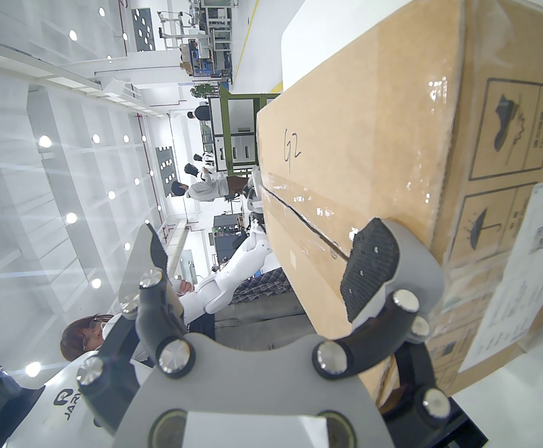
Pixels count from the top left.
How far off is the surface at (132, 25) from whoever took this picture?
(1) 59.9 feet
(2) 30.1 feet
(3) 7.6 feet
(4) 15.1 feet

(4) 15.1 feet

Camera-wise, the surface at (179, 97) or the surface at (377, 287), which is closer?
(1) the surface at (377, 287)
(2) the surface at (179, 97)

(1) the surface at (377, 287)

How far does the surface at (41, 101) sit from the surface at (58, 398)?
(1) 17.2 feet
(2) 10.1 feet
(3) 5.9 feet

(1) 17.2 feet

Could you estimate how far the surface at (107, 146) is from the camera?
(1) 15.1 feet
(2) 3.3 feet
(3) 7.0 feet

(1) 15.1 feet

